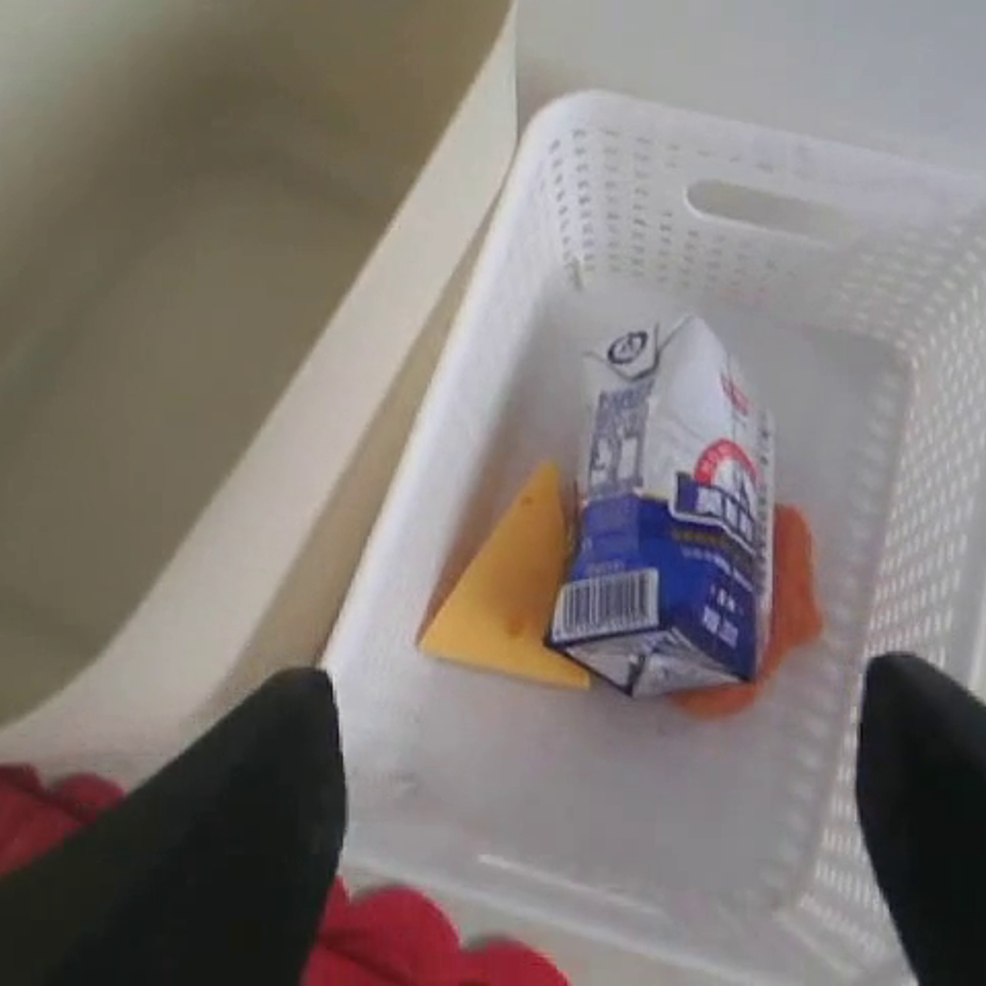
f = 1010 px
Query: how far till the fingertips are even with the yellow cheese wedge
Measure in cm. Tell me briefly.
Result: Approx. 15.7 cm.
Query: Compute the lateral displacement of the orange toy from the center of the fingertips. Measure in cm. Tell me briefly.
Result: Approximately 6.4 cm to the right.
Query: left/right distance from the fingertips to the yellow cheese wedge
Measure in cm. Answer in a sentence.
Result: It comes to 2.7 cm to the left.
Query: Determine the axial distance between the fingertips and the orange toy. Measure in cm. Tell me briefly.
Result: About 16.6 cm.
